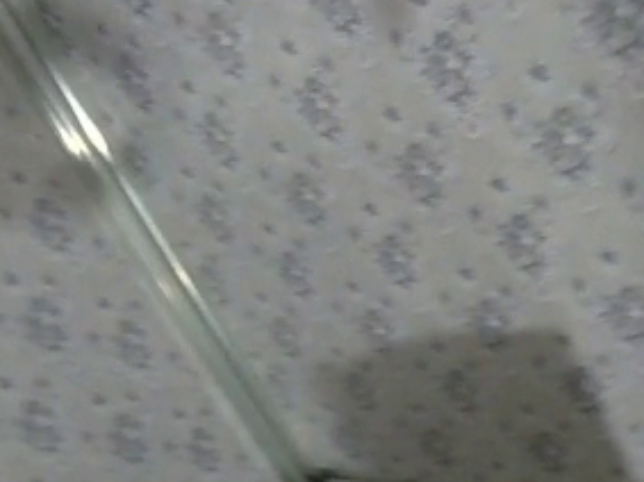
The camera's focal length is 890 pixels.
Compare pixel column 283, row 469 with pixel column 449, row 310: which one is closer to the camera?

pixel column 449, row 310

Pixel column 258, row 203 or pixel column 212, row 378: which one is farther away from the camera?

pixel column 212, row 378

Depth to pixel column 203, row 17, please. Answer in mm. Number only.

675

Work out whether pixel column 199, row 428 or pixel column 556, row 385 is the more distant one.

pixel column 199, row 428

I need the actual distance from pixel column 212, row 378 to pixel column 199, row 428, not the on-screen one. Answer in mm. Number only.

52

